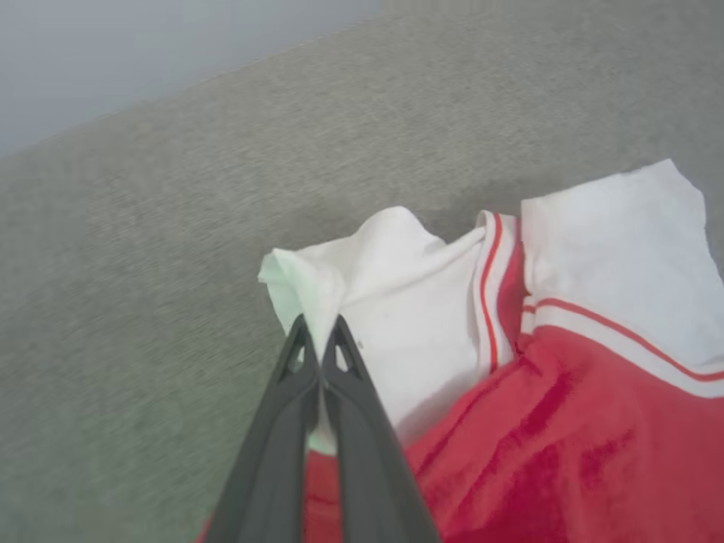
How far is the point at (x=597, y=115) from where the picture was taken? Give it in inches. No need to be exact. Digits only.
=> 10
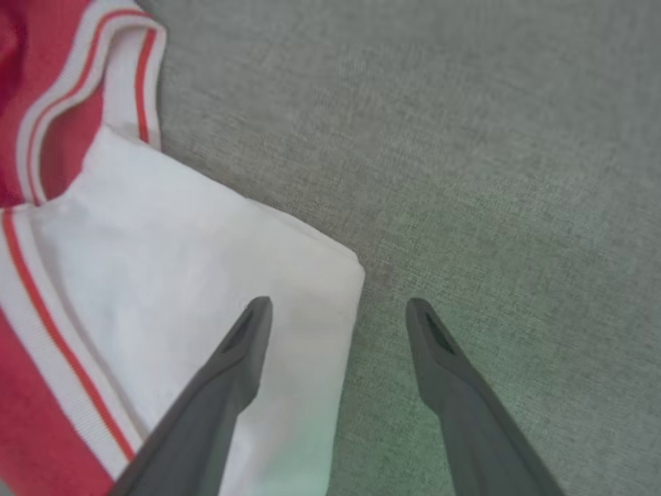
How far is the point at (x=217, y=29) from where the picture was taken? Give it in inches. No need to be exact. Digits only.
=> 5
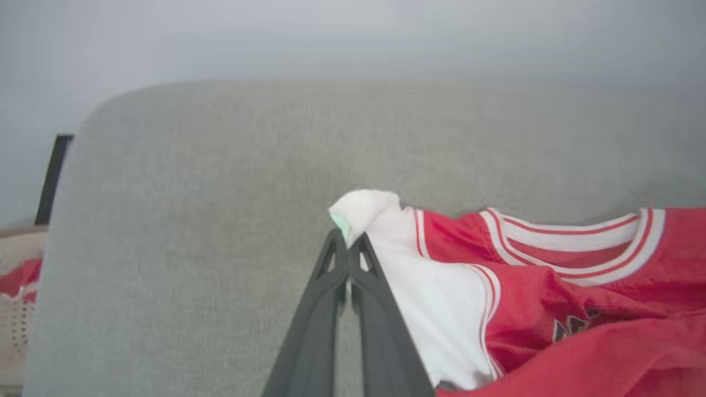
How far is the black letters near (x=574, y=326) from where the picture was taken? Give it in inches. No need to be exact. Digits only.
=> 8
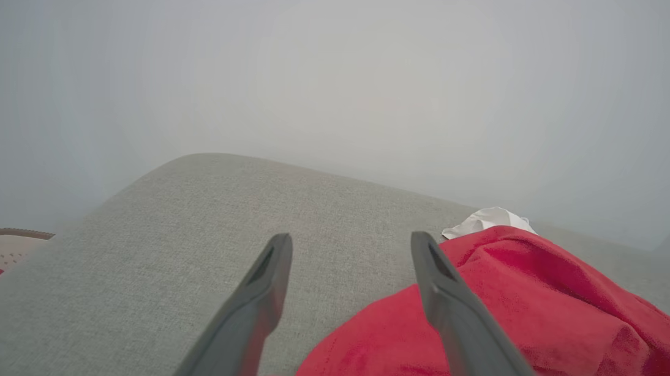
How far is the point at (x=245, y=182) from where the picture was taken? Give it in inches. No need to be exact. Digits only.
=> 16
